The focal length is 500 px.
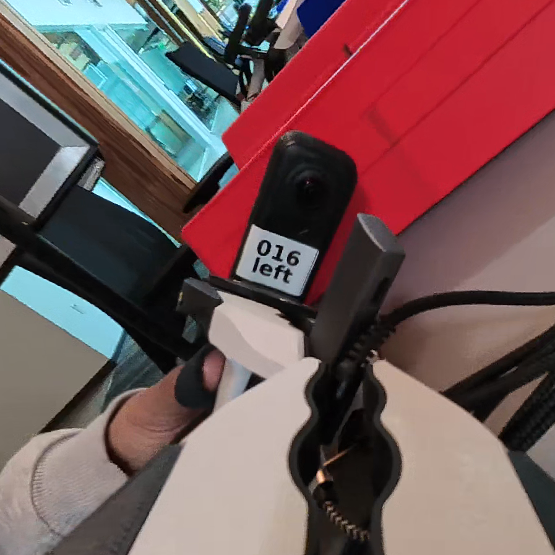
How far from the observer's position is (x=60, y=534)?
0.907 ft

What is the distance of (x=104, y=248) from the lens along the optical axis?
4.181ft

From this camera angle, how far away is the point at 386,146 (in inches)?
12.47

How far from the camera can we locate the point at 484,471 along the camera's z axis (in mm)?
81

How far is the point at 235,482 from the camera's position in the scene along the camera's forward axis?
0.083m

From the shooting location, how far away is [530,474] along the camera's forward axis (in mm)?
79

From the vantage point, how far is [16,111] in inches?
24.95

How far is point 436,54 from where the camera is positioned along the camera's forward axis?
0.957ft

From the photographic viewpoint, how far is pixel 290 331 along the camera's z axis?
166mm

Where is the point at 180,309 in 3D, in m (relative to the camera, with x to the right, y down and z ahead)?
(-0.039, 0.016, 0.217)
